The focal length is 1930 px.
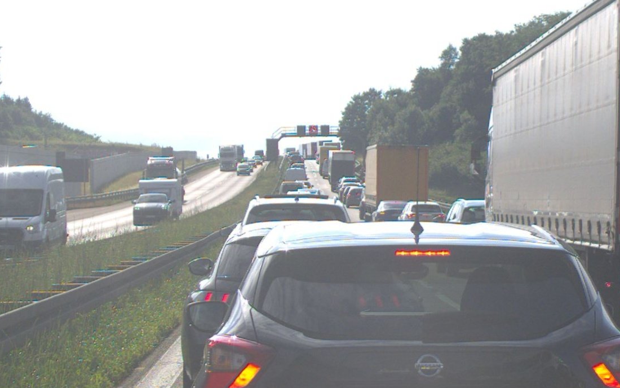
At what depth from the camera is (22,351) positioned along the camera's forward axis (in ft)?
46.7

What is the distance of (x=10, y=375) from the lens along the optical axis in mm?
11631

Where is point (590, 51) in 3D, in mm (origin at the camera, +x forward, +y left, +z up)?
(24298, -3526, 1783)

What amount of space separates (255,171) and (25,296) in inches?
348

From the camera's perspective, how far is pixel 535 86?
30.9m

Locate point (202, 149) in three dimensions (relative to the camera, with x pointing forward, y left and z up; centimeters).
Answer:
(658, 37, 15)

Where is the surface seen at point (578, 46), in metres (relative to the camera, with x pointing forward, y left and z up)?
(25.89, -3.58, 1.96)

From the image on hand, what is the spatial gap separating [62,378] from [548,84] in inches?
644

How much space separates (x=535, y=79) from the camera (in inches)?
1206

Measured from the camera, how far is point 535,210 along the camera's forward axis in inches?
1200

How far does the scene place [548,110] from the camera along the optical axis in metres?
28.9

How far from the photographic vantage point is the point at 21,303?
16.4 meters

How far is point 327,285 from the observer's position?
663 cm

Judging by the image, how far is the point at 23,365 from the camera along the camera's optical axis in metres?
14.1
